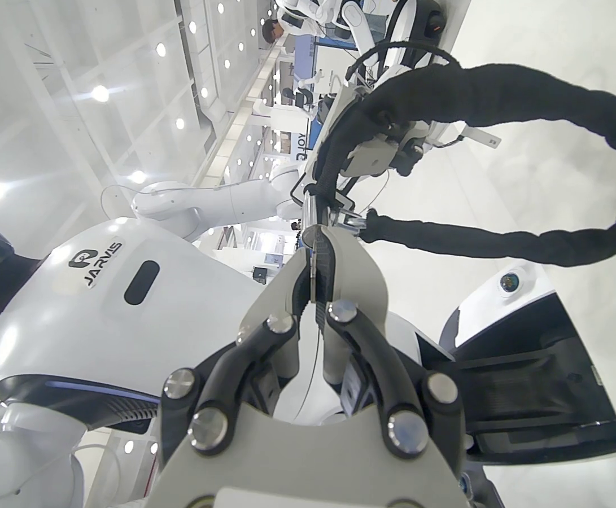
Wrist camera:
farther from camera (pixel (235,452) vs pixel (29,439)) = Pixel (29,439).
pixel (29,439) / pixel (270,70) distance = 724.3 centimetres.
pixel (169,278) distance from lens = 40.9 centimetres.
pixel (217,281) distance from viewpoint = 46.4 centimetres.
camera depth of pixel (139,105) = 372.7 centimetres.
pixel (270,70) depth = 598.4 centimetres.
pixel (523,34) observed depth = 34.9 centimetres.
